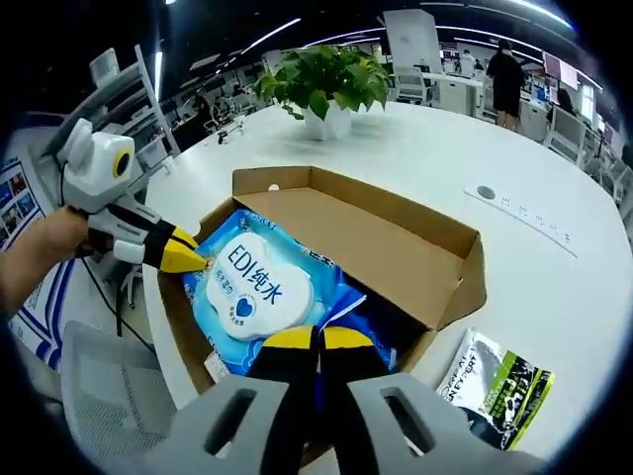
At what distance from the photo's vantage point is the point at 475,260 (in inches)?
6.06

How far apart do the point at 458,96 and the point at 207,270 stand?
3.138 m

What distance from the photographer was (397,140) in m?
0.502

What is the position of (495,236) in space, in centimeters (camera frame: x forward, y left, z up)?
(23.1, -27.0, -0.3)

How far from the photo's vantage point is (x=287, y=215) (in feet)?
0.805

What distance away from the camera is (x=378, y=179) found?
0.387 m

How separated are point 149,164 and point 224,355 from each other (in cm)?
226.0

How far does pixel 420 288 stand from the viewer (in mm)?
149

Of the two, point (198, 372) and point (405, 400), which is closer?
point (405, 400)

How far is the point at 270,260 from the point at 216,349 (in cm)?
8.5

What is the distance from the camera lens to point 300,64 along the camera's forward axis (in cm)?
37.4

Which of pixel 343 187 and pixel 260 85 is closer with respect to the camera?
pixel 343 187

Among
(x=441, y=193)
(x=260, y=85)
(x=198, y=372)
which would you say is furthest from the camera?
(x=260, y=85)

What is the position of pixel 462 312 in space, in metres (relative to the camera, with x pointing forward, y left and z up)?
(0.102, -0.092, -0.050)

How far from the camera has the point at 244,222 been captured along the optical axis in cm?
20.6

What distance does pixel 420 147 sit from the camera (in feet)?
1.470

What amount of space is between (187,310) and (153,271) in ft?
0.799

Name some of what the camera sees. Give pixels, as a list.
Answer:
- white pot (328,124)
